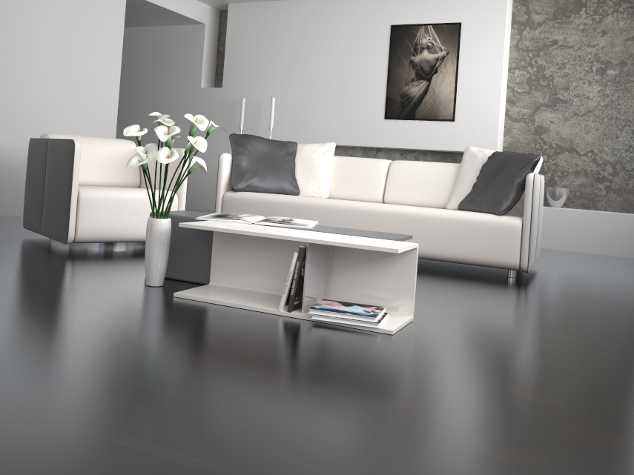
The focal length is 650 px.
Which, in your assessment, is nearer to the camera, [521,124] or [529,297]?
[529,297]

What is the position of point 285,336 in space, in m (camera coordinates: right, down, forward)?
(-0.11, 0.34, 2.31)

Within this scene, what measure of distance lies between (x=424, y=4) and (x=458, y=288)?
158 inches

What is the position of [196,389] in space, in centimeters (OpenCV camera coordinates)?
(-31, 39, 173)

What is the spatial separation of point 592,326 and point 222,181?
2.81 metres

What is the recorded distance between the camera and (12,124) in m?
5.46

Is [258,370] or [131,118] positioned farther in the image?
[131,118]

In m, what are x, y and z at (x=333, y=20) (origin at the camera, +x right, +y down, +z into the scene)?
(0.18, -2.39, 6.99)

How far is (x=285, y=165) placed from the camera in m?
4.99

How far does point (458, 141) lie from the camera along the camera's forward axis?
256 inches

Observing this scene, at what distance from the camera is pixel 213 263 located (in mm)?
3064

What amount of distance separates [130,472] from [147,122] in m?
7.37

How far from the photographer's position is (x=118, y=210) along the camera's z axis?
12.9 feet

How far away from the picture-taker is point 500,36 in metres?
6.25

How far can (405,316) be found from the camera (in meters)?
2.70

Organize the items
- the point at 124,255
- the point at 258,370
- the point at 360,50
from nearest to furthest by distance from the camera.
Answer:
1. the point at 258,370
2. the point at 124,255
3. the point at 360,50

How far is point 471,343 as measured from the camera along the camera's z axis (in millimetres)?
2419

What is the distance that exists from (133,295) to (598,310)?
86.6 inches

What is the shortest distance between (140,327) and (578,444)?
4.61 feet

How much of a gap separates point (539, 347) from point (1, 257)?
2699 millimetres

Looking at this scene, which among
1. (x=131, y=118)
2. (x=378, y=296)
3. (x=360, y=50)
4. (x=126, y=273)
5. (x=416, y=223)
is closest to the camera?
(x=378, y=296)

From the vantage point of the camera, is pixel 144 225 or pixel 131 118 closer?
pixel 144 225

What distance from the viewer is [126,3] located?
6.90m
